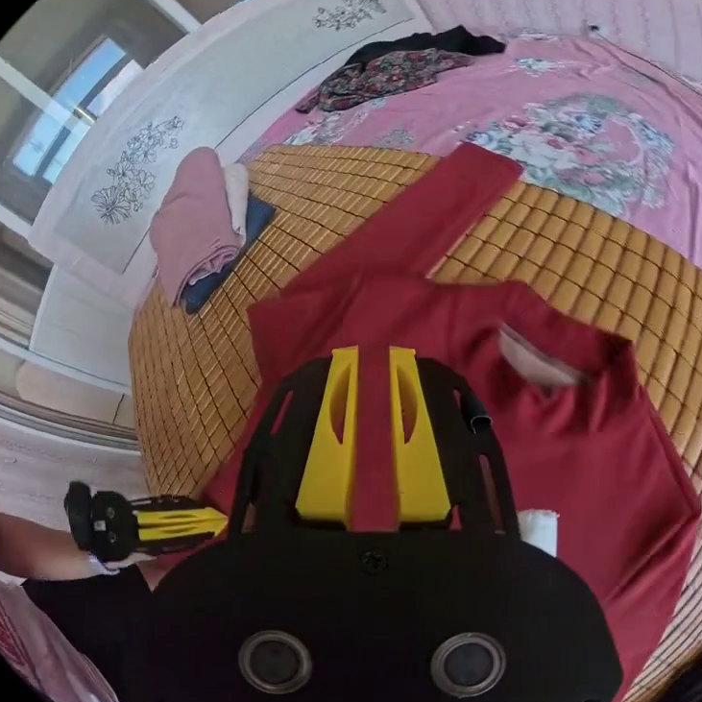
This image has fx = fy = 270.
### I'd like the distance from the camera to the red long sleeve at (604,465). Report lengths in mm. A rough figure will do. Number only.
138

### Estimate the distance that separates the red long sleeve at (604,465) and the spot at (570,211). Report lengths in mm. A rough figure will do. Number only.
264

### Nearer to camera: the spot at (570,211), or the spot at (170,423)?
spot at (570,211)

### Give me the depth of the spot at (324,331). Report lengths in mm. A rough figure will do. Number only.
291

### The spot at (416,469) to the spot at (284,175), how far? Report lengths in mm. A rough figure will do. Number only.
670

### Along the viewing direction, how far away is the spot at (416,469)? Report lengths in mm. A rough figure will do. Number only.
67

### From where this photo was taken, how far away is the spot at (535,272)? Report lengths in mm. A rough figure will do. Number only.
220

